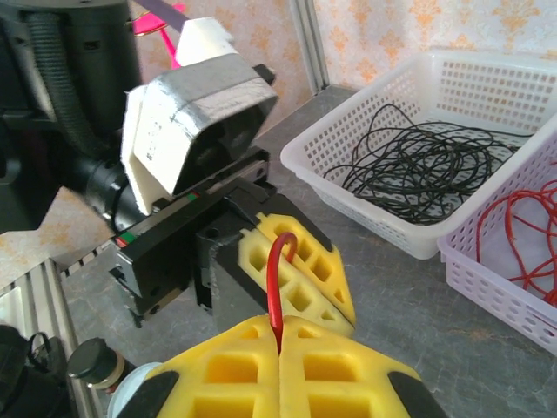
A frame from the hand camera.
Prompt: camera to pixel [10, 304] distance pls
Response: approx. 23.4 inches

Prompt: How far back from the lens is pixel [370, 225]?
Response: approx. 17.5 inches

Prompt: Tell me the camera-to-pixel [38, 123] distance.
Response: approx. 6.7 inches

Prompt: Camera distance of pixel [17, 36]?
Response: approx. 5.6 inches

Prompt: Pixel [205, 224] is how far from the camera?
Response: approx. 6.1 inches

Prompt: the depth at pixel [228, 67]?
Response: approx. 4.6 inches

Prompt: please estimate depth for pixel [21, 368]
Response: approx. 14.7 inches

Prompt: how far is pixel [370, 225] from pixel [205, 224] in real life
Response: approx. 12.8 inches

